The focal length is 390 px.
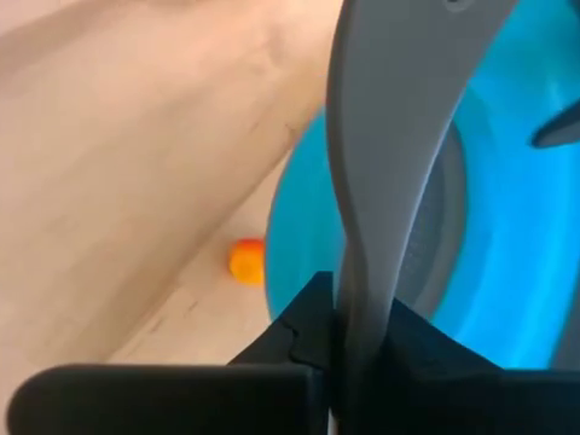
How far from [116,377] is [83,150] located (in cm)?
19.1

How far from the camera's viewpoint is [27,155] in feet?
0.598

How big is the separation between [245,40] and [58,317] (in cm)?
20.7

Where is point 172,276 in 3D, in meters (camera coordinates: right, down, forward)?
(-0.067, 0.034, 0.227)

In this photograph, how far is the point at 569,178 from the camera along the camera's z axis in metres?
0.170

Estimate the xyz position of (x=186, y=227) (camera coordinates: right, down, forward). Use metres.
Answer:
(-0.061, 0.006, 0.236)

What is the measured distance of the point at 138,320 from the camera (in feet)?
0.697

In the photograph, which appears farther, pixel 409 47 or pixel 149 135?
pixel 149 135

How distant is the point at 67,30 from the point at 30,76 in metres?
0.031

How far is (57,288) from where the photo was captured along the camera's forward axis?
187mm

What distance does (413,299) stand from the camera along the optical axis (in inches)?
6.35

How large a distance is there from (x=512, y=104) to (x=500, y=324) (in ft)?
0.321

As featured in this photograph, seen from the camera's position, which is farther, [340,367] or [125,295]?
[125,295]

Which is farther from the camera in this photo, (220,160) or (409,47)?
(220,160)

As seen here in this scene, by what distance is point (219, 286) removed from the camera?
24.9cm

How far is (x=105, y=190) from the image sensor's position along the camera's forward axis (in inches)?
8.06

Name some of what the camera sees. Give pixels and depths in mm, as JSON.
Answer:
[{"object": "bowl", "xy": [505, 207], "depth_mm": 172}]

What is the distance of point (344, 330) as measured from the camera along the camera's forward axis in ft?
0.241
